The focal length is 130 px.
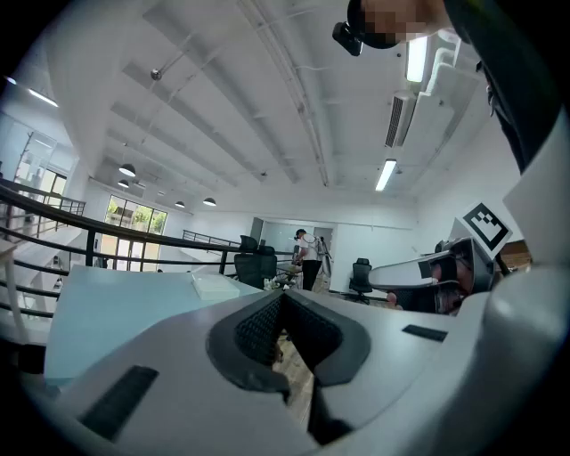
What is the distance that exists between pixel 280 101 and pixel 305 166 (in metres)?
2.186

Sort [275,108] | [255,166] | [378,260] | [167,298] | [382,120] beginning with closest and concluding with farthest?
[167,298]
[382,120]
[275,108]
[378,260]
[255,166]

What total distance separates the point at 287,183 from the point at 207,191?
14.444 feet

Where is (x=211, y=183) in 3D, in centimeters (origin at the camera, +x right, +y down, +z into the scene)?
(-340.9, -202.9, 591.8)

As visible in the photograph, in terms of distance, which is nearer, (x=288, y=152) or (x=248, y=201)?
(x=288, y=152)

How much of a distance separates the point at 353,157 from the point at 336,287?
3.749m

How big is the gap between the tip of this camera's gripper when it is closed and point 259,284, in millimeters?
1616

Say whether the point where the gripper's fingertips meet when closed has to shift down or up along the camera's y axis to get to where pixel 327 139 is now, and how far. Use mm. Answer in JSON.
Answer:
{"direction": "up", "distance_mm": 1838}

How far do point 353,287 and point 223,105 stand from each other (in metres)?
5.279

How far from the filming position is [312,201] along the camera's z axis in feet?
15.221

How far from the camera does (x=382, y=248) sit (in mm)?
3471

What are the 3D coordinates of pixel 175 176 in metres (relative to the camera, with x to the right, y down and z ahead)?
(-4.956, -2.233, 5.066)

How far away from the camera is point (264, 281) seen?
6.532 feet

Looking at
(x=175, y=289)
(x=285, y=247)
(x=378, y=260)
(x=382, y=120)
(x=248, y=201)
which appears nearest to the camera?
(x=175, y=289)

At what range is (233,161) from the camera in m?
4.337

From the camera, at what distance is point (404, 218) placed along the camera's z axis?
3307mm

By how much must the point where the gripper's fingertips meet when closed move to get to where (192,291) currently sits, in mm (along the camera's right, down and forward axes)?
(-579, 375, 606)

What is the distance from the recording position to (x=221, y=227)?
20.271ft

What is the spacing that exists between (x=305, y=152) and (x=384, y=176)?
2.037 m

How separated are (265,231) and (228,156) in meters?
4.024

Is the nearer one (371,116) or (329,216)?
(371,116)

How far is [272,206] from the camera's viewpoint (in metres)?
5.228

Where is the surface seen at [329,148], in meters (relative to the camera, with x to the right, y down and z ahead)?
(1.073, -1.723, 2.687)

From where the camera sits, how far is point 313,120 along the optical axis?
2013mm

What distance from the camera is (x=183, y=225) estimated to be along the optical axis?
6684 millimetres

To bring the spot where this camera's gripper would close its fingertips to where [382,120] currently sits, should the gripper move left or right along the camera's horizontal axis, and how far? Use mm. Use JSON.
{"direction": "right", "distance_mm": 1829}
